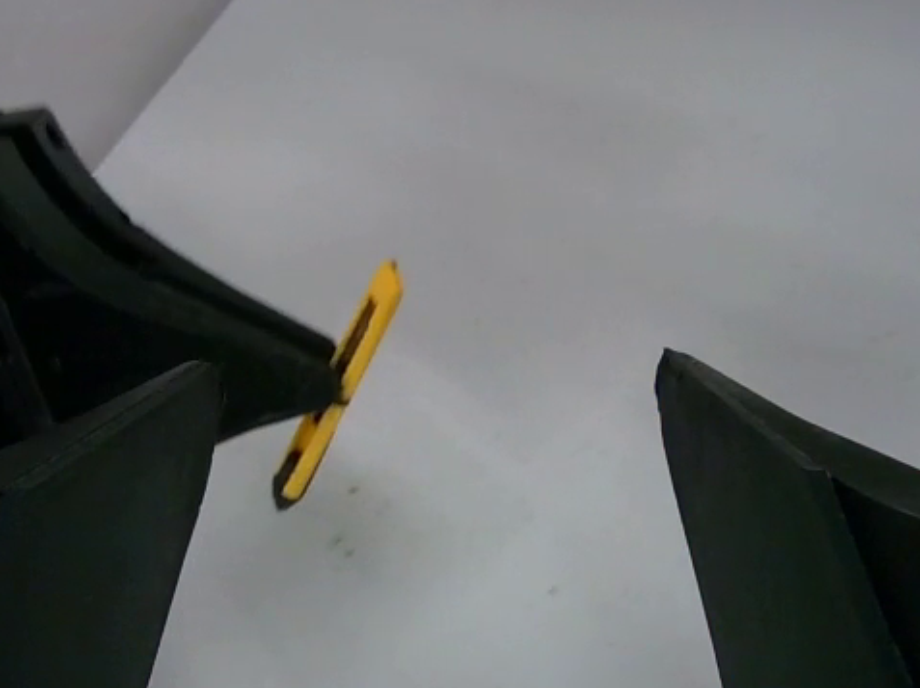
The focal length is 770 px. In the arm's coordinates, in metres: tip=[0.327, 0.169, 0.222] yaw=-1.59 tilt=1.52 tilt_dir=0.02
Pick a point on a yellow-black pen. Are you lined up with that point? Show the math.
Yellow-black pen: at (351, 355)
Where the gripper would land if it went straight down: (725, 597)
Error right in the picture ≈ -0.069 m
Error up in the picture ≈ 0.053 m
Picture right, in the arm's axes = (cos(yaw), sin(yaw)) = (cos(-1.59), sin(-1.59)) = (-0.019, -1.000)
Picture up, in the arm's axes = (-sin(yaw), cos(yaw)) = (1.000, -0.019)
Move = error right · picture right + error up · picture up = -0.069 · (-0.019, -1.000) + 0.053 · (1.000, -0.019) = (0.054, 0.068) m
New position = tip + move = (0.327, 0.169) + (0.054, 0.068) = (0.381, 0.237) m
Length of the move = √(0.054² + 0.068²) = 0.087 m
Lined up (within 0.02 m)? 0.087 ≥ 0.02, so no
